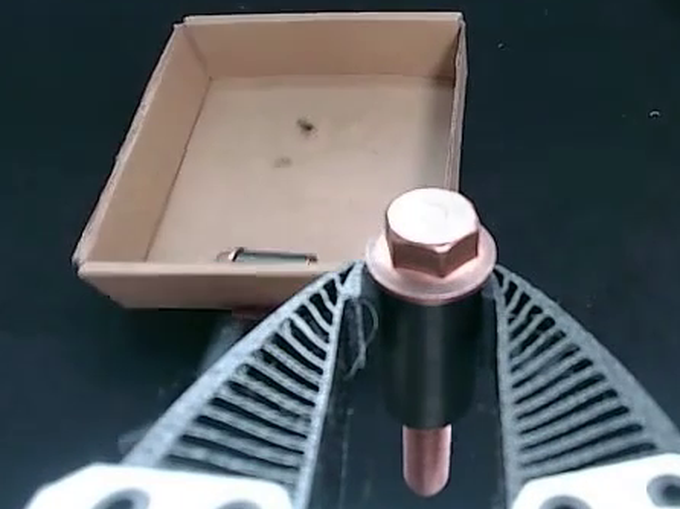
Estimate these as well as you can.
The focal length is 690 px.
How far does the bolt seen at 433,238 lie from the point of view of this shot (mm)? 113mm.
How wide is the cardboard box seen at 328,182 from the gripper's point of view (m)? 0.165m.
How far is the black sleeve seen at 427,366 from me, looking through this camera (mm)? 124mm.
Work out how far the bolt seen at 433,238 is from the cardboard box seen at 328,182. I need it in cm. 26.2cm.
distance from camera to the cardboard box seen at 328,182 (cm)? 36.8cm.
